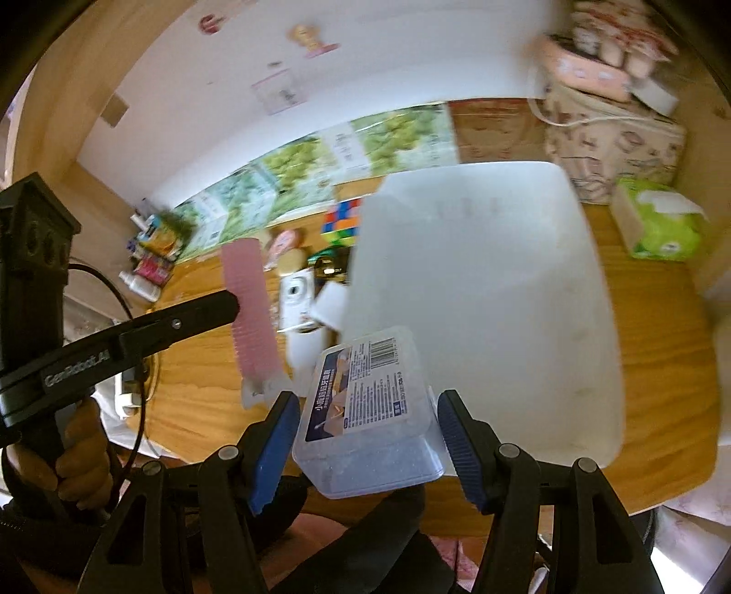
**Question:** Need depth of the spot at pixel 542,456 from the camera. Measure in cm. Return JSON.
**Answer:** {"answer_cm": 22.1}

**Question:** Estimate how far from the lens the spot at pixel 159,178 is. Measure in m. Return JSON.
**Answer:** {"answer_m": 0.456}

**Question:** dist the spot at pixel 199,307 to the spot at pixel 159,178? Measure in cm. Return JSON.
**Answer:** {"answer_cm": 61.6}

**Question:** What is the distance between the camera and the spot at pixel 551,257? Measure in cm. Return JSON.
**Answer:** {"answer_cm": 28.9}

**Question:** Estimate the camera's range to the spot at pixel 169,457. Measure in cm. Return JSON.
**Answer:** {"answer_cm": 41.2}

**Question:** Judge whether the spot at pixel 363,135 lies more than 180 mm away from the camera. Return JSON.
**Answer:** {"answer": true}

